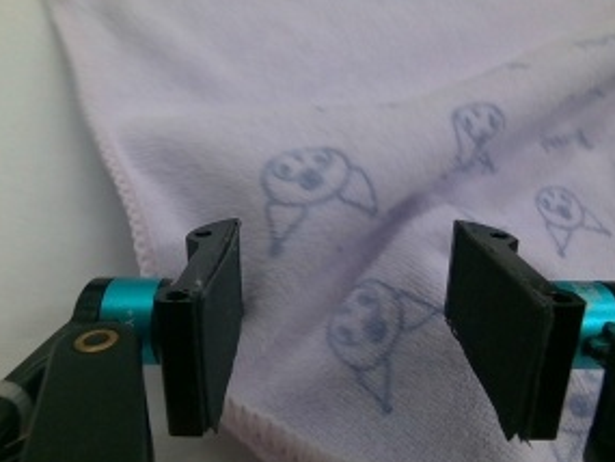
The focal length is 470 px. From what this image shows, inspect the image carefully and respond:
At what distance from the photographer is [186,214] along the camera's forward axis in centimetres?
10.7

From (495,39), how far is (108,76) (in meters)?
0.168

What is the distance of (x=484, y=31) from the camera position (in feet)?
0.692

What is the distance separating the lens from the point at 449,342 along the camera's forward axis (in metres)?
0.108

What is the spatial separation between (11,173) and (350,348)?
94 mm

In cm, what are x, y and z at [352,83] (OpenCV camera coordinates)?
(1.6, -5.4, 17.1)

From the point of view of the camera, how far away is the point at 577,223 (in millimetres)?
175

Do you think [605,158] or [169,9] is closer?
[169,9]

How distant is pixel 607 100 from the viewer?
211 millimetres

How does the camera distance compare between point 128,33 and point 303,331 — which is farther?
point 128,33

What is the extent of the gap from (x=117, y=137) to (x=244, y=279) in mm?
45

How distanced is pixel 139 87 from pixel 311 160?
0.052 metres

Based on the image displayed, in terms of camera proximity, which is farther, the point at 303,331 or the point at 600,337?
the point at 303,331

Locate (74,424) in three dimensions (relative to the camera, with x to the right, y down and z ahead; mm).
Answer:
(-26, 21, 50)

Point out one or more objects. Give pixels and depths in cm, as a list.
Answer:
- towel (404, 171): 13.8 cm

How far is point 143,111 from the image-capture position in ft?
0.397

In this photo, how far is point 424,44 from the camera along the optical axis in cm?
19.3

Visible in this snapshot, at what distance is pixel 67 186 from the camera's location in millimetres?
119
